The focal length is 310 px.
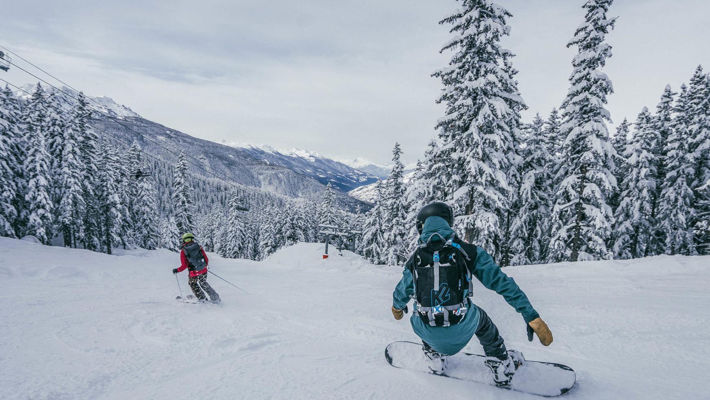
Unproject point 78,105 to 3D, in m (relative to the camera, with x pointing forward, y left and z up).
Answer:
(29.26, 25.60, 8.74)

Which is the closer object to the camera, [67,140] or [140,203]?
[67,140]

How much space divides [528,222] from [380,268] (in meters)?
13.1

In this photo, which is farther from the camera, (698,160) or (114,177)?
(114,177)

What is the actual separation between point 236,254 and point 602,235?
5279 cm

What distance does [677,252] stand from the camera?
23399 millimetres

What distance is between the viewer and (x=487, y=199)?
15.5 m

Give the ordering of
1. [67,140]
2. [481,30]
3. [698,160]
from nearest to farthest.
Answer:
1. [481,30]
2. [698,160]
3. [67,140]

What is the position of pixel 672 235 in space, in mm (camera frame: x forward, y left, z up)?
(22279, -23243, -2601)

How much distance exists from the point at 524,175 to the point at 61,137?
127 feet

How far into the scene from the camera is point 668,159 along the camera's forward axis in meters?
22.3

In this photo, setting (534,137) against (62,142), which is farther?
(62,142)

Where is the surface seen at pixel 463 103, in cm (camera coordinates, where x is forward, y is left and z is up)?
(1496, -526, 462)

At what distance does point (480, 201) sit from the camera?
51.3ft

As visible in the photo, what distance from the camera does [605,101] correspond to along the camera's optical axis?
16.4 metres

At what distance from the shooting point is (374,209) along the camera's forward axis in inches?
1557

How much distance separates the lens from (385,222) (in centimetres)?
3482

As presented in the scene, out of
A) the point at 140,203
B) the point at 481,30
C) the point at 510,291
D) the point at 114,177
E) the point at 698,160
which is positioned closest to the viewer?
the point at 510,291

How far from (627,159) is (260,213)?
225 feet

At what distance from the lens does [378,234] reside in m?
38.0

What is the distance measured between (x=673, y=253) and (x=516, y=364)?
31.1 m

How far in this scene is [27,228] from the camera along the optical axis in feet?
88.1

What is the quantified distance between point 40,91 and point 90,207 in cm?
1111
